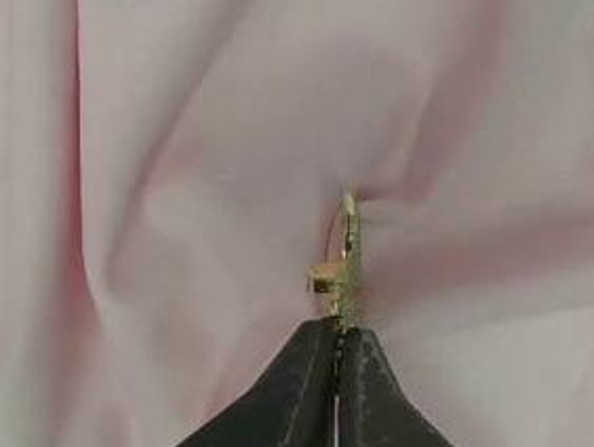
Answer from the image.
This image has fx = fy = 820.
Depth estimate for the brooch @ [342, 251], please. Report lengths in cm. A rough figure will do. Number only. 20
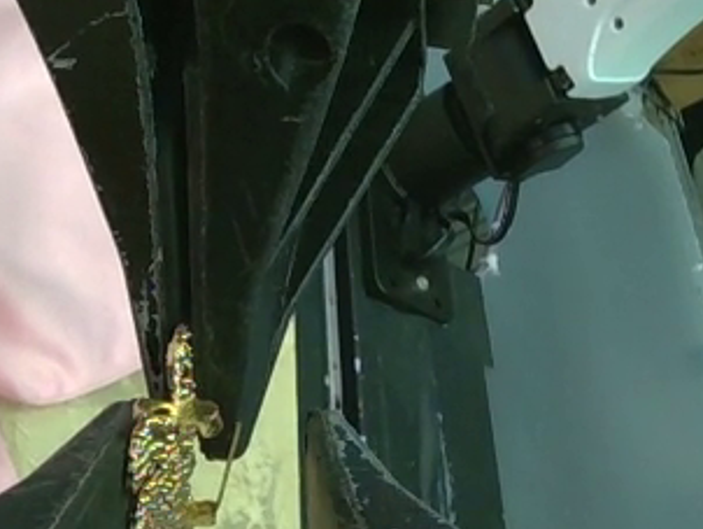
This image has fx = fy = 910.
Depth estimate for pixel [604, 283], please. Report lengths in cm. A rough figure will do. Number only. 77
